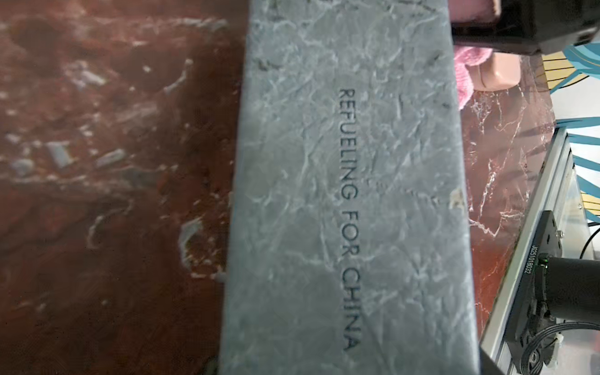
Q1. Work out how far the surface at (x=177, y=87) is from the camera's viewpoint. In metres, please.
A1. 0.120 m or so.

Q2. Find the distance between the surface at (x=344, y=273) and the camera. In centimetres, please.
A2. The depth is 7.8 cm.

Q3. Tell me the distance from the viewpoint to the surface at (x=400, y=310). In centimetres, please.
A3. I'd say 7.4 cm.

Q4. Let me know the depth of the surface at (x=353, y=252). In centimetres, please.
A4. Estimated at 7.8 cm.

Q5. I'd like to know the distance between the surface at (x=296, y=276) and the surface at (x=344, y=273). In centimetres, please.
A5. Somewhere around 1.2 cm.

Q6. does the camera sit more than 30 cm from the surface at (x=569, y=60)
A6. Yes.

